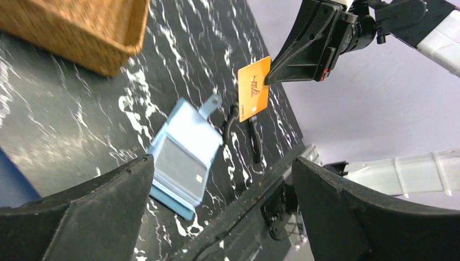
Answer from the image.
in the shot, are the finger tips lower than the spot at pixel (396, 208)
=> No.
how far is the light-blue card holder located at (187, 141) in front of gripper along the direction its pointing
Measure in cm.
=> 13.4 cm from the fingertips.
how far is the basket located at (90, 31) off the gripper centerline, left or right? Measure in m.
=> Close to 0.134 m to the left.
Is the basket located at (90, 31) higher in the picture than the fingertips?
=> Yes.
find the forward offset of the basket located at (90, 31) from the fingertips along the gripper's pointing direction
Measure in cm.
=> Something like 14.6 cm.
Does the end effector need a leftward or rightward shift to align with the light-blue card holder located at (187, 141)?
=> That's left.
